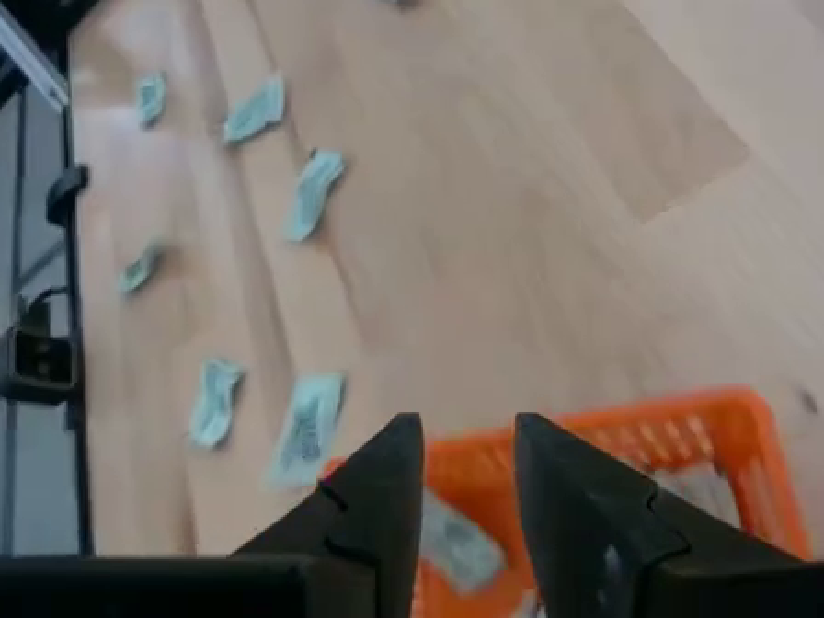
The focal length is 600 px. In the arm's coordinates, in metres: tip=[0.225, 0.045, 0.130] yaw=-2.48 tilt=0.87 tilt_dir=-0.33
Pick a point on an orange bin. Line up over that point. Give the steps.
Orange bin: pixel (709, 425)
Where the gripper would land: (645, 491)
Offset right in the picture: about 0.029 m
Offset up in the picture: about 0.015 m
Picture right, in the arm's axes = (cos(yaw), sin(yaw)) = (cos(-2.48), sin(-2.48)) = (-0.789, -0.614)
Picture up, in the arm's axes = (-sin(yaw), cos(yaw)) = (0.614, -0.789)
Move = offset right * picture right + offset up * picture up = 0.029 * (-0.789, -0.614) + 0.015 * (0.614, -0.789) = (-0.014, -0.030) m
Goal = tip + move = (0.225, 0.045) + (-0.014, -0.030) = (0.211, 0.015) m
Distance to move = sqrt((-0.014)^2 + (-0.030)^2) = 0.033 m
Lined up already (within 0.02 m)? 0.033 >= 0.02, so no
